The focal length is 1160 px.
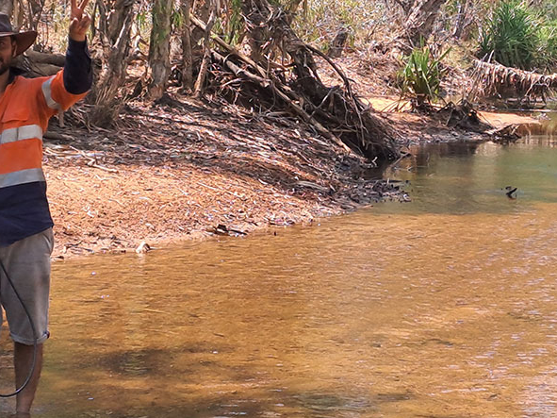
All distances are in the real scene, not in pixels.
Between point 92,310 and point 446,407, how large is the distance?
2.94m

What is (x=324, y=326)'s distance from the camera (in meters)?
7.80

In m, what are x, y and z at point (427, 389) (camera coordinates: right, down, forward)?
(0.82, 0.99, 6.35)

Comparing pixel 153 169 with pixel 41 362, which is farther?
pixel 153 169

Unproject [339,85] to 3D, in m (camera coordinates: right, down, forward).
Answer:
(0.97, -1.95, 18.23)

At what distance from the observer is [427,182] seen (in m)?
15.7

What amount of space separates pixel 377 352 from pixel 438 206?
6700mm

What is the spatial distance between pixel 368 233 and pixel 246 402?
5841 mm

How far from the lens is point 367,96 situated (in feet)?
81.4

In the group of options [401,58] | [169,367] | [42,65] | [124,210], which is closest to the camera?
[169,367]

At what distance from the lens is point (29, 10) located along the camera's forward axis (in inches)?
529

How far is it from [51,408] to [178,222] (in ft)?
18.6

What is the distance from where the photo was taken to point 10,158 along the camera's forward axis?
5.21 metres

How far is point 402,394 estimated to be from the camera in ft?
20.5

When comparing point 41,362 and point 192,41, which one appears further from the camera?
point 192,41

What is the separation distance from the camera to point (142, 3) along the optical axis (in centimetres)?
1489

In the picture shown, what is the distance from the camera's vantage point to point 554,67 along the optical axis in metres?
39.5

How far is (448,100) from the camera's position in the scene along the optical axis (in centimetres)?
2645

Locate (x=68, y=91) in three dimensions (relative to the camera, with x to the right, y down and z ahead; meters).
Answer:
(-0.94, -0.52, 5.17)

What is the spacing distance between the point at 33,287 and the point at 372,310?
3.51 metres

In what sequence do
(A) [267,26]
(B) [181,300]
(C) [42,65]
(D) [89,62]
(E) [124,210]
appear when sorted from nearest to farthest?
(D) [89,62]
(B) [181,300]
(E) [124,210]
(C) [42,65]
(A) [267,26]

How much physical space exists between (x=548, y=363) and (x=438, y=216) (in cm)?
606

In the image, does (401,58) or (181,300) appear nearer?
(181,300)
